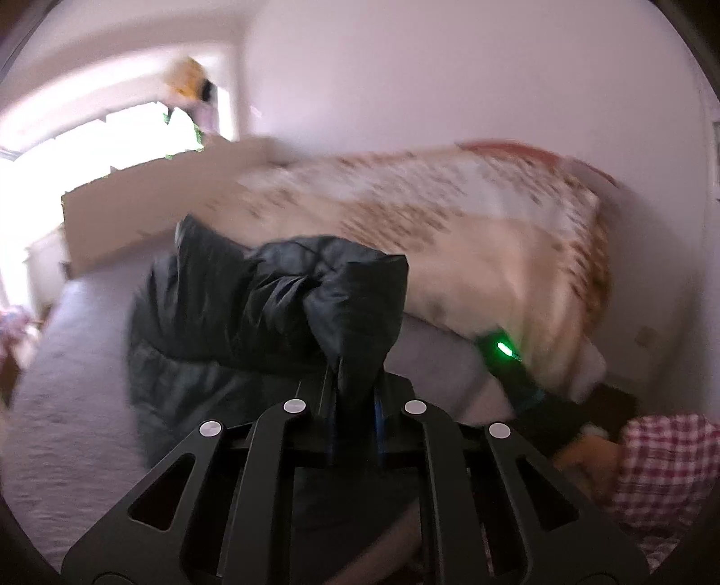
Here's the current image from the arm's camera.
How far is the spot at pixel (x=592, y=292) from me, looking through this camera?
0.371 m
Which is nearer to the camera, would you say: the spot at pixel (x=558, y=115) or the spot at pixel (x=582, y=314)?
The spot at pixel (x=582, y=314)
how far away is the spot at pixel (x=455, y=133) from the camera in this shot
0.912 m
